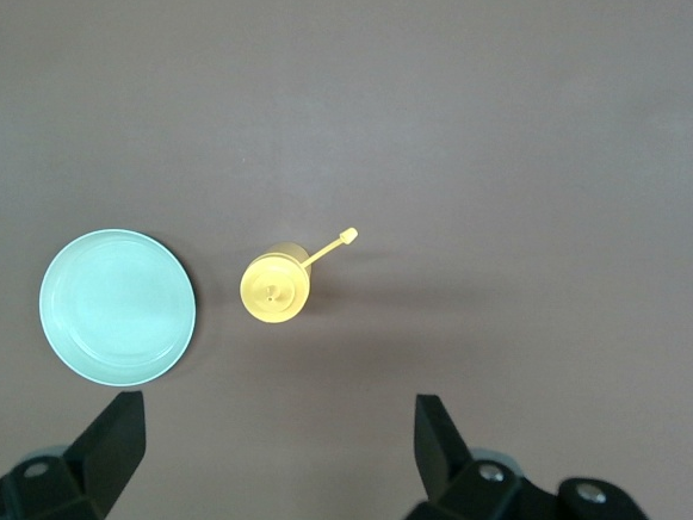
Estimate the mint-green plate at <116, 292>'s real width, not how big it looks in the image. ~19.6 cm
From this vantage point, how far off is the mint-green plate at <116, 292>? ~58.9 cm
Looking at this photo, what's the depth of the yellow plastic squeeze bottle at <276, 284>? ~41.1 cm
